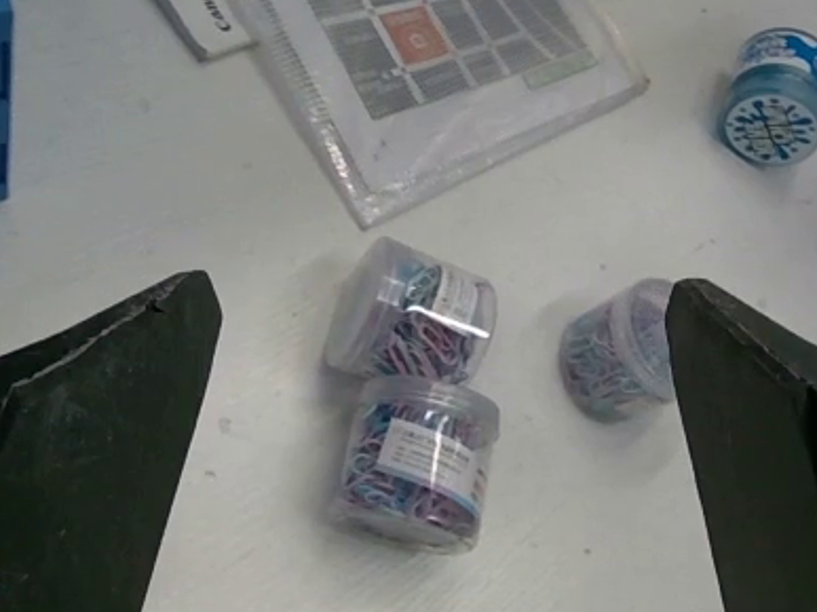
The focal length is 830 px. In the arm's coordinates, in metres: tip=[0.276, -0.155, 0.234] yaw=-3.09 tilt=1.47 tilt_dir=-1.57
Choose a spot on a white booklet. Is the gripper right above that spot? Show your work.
White booklet: at (178, 5)
Where the gripper would land: (195, 521)
Gap right in the picture ≈ -0.053 m
Gap up in the picture ≈ 0.232 m
Picture right, in the arm's axes = (cos(yaw), sin(yaw)) = (cos(-3.09), sin(-3.09)) = (-0.999, -0.052)
Picture up, in the arm's axes = (-sin(yaw), cos(yaw)) = (0.052, -0.999)
Move = gap right × picture right + gap up × picture up = -0.053 × (-0.999, -0.052) + 0.232 × (0.052, -0.999) = (0.065, -0.229) m
New position = tip + move = (0.276, -0.155) + (0.065, -0.229) = (0.341, -0.384) m
Length of the move = √(0.065² + (-0.229)²) = 0.238 m
Lined up (within 0.02 m)? 0.238 ≥ 0.02, so no
